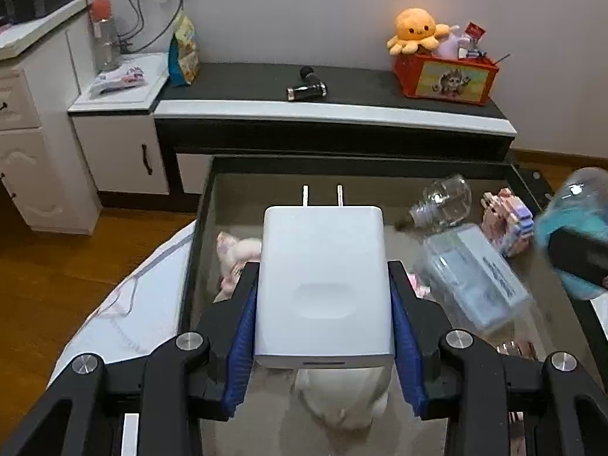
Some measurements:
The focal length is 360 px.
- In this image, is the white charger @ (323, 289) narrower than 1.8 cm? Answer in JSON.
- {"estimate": false}
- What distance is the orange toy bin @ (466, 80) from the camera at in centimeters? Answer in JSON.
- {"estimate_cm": 115.2}
